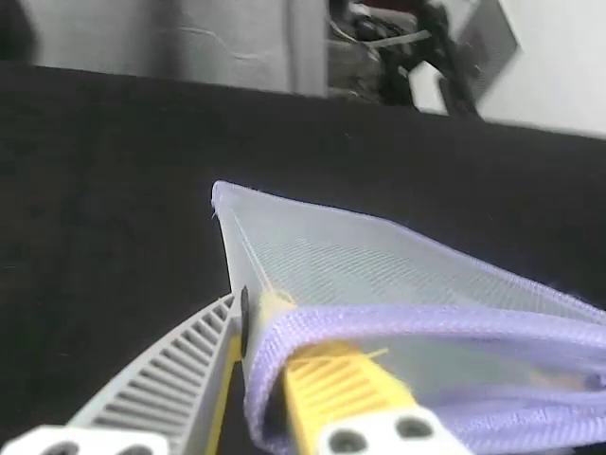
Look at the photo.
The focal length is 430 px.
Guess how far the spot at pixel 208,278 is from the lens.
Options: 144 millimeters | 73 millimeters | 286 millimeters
286 millimeters

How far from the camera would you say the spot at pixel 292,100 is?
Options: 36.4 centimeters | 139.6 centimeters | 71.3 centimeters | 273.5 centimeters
36.4 centimeters

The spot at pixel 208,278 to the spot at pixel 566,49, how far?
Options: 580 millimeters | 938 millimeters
938 millimeters

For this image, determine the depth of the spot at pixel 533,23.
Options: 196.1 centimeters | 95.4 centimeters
95.4 centimeters

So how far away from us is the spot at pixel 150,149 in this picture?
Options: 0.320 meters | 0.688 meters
0.320 meters

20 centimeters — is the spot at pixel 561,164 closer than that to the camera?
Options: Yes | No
No

